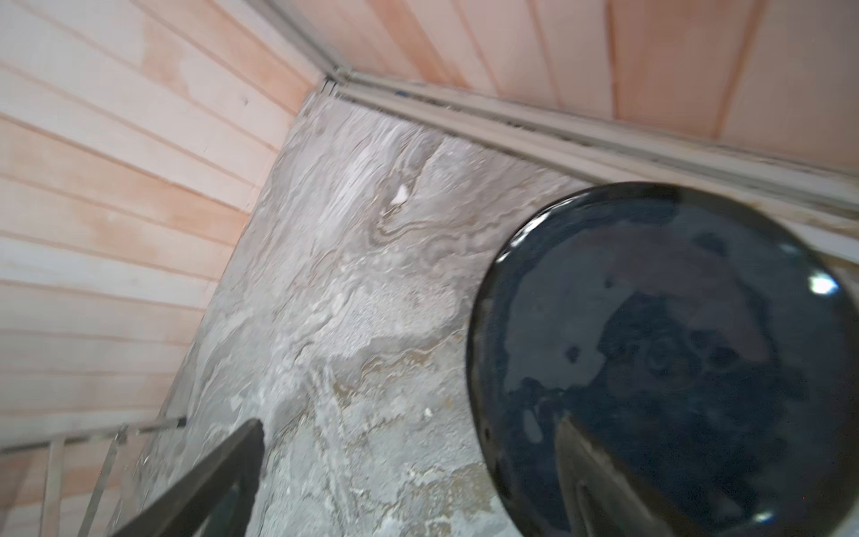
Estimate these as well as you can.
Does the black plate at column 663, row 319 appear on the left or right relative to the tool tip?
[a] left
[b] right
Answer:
[b] right
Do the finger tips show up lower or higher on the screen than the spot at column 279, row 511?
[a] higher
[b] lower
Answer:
[a] higher
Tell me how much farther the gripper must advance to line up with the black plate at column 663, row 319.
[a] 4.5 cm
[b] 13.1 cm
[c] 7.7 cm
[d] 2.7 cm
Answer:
[c] 7.7 cm
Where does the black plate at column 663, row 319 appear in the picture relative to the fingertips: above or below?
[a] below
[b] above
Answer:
[b] above
